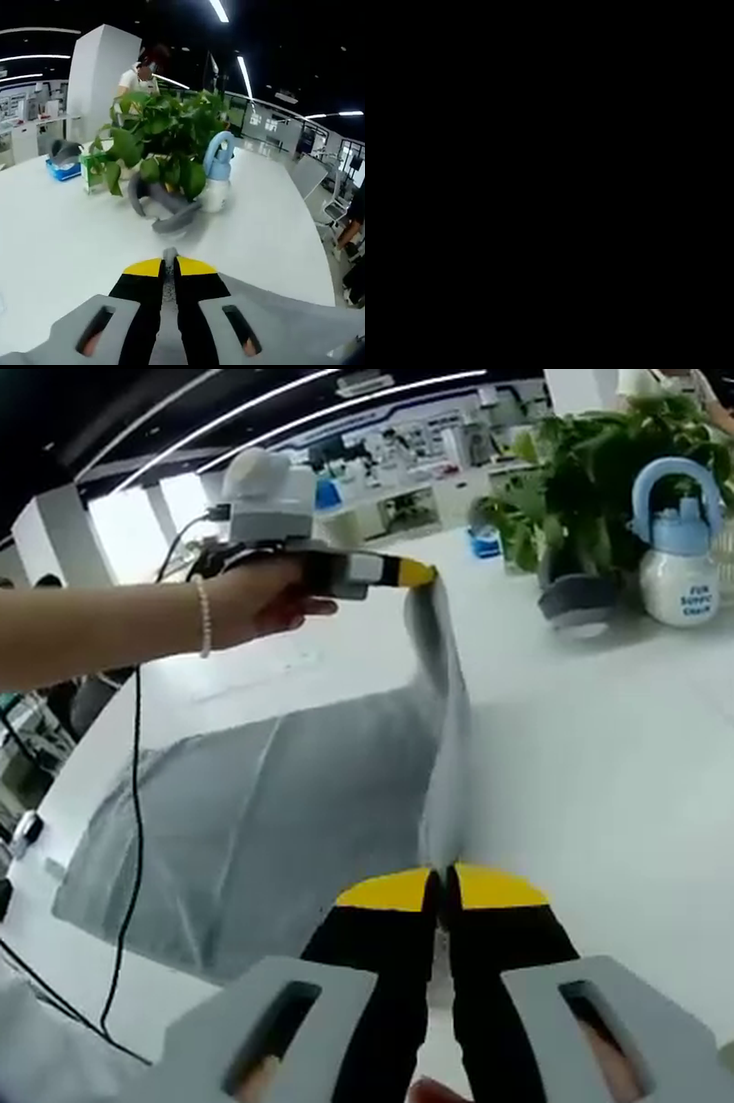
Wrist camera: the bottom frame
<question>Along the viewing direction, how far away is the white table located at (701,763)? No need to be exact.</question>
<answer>About 23 cm.</answer>
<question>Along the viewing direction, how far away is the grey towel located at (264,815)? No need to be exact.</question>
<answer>About 38 cm.</answer>
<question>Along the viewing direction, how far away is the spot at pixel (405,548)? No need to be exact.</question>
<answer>About 96 cm.</answer>
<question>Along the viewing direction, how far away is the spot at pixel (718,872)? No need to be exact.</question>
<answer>About 17 cm.</answer>
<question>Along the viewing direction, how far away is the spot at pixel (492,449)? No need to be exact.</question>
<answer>About 259 cm.</answer>
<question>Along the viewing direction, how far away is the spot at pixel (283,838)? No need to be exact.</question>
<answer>About 35 cm.</answer>
